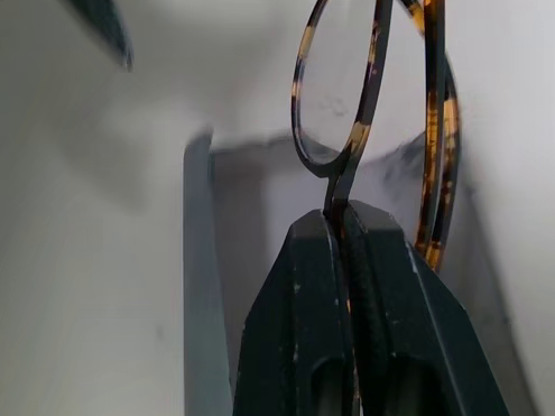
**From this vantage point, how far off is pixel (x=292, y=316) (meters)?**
Close to 0.064 meters.

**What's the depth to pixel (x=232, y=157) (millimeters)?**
Around 198 millimeters.

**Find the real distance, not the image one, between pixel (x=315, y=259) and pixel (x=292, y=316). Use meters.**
About 0.012 meters apart.

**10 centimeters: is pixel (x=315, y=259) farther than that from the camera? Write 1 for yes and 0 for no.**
0

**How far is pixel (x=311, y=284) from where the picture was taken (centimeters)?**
Looks like 6.7 centimeters.

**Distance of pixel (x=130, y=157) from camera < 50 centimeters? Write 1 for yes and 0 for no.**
1

